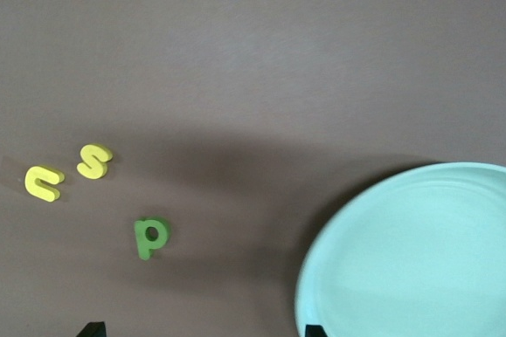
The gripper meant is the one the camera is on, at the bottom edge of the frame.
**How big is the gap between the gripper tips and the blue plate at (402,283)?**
169 millimetres.

